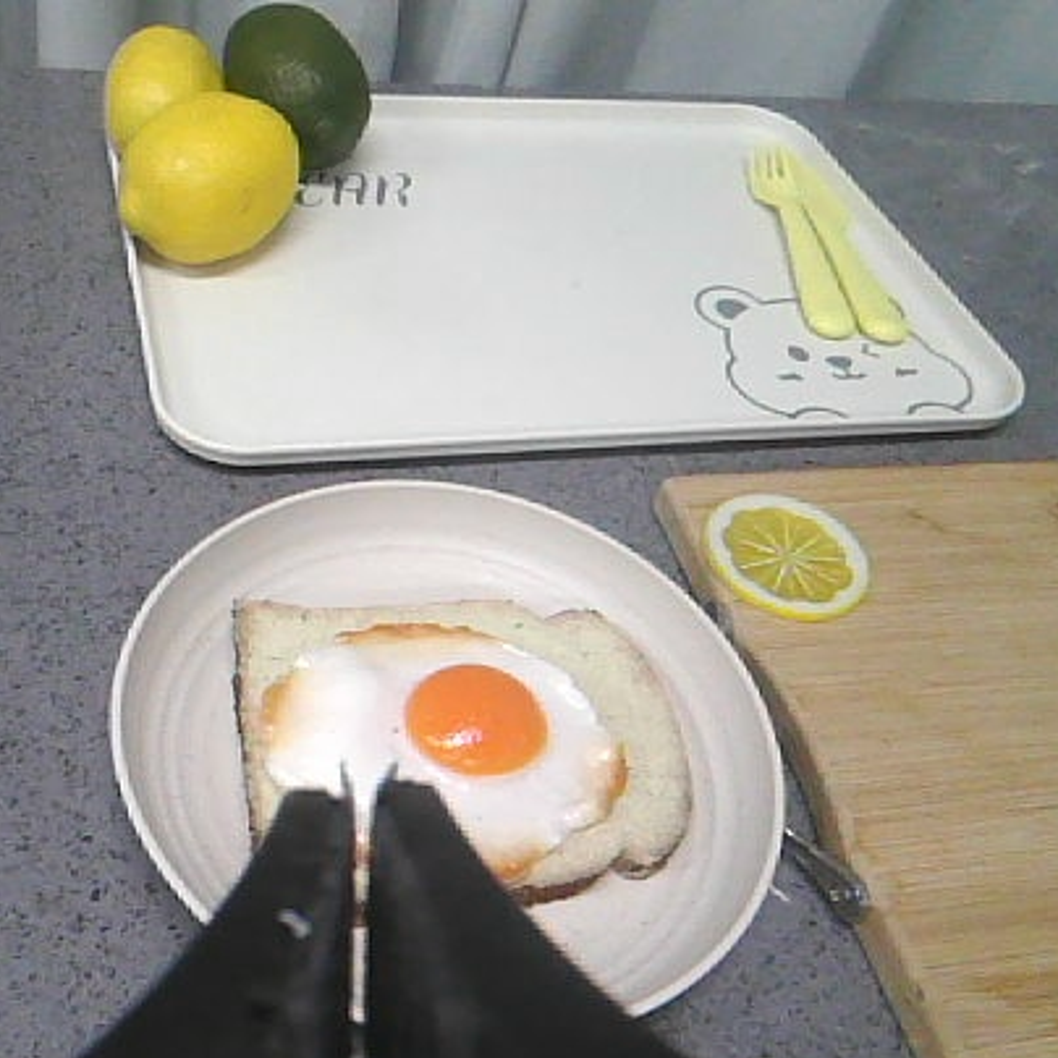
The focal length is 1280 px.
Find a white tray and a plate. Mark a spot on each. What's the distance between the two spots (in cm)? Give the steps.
White tray: at (522, 273), depth ≈ 58.6 cm
Plate: at (360, 543), depth ≈ 44.2 cm
Difference in the image plane ≈ 14.6 cm
Depth difference = 58.6 - 44.2 = 14.4 cm
Straight-line distance = √(difference in the image plane² + depth difference²) = √(14.6² + 14.4²) = 20.5 cm
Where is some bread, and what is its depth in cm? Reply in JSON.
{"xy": [645, 826], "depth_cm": 37.2}
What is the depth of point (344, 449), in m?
0.475
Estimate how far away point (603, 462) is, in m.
0.507
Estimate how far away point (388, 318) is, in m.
0.548
